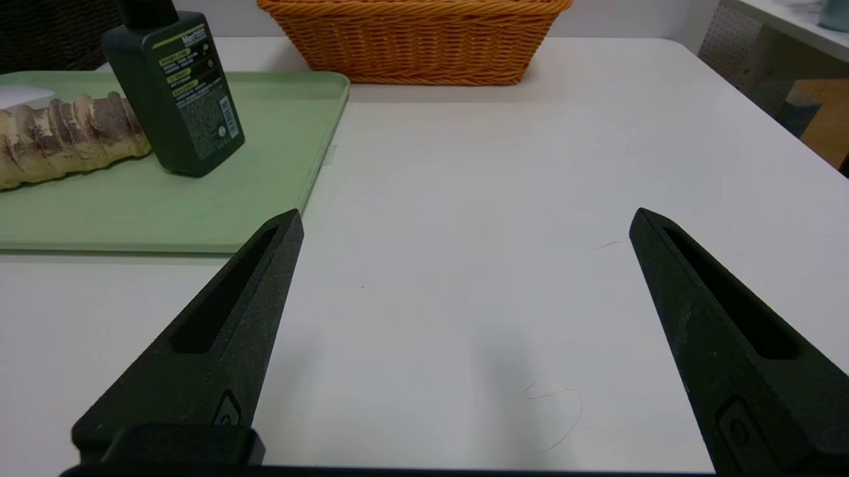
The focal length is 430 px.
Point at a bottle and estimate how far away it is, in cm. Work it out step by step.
Pixel: (176, 100)
Endpoints: (128, 100), (220, 65)
Size in the image = √((220 - 128)² + (100 - 65)²) = 98 px
Actual size ≈ 6.6 cm
Depth = focal length × actual size / size in the image = 430 × 6.6 / 98 = 29.0 cm
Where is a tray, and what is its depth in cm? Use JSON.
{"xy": [199, 219], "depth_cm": 28.8}
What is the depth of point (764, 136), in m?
0.371
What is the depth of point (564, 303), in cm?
23.6
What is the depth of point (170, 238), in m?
0.275
